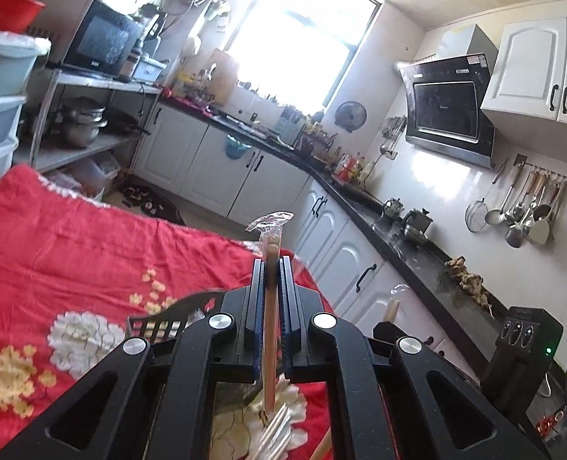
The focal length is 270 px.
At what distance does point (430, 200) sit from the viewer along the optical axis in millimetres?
1528

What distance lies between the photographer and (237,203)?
2.031 meters

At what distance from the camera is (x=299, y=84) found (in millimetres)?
2287

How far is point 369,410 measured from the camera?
4.8 centimetres

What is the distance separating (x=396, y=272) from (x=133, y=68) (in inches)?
58.45

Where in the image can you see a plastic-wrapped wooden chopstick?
(270,330)

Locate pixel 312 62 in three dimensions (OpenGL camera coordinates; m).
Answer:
(0.289, 1.561, -2.221)

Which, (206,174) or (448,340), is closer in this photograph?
(448,340)

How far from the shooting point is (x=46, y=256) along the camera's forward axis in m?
0.314

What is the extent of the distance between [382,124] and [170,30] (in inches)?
81.19

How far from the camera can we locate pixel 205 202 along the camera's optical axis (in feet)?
6.575

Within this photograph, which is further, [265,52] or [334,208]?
[265,52]

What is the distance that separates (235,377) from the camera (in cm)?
6.8

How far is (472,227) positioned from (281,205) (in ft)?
4.441

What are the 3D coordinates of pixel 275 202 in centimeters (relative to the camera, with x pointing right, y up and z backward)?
(-6.3, 20.9, -205.6)

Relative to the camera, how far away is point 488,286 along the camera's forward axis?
0.961 meters

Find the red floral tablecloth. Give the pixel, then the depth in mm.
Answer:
(45, 258), 309 mm

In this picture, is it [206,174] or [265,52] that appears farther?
[265,52]

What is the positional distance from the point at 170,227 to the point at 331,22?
8.508 feet

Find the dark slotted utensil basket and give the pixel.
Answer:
[165, 321]
